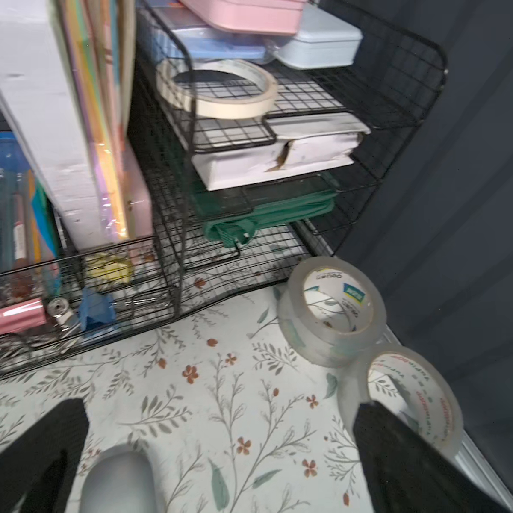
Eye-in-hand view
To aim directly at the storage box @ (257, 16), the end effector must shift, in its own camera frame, up.
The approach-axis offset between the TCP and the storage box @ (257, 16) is 21 cm.
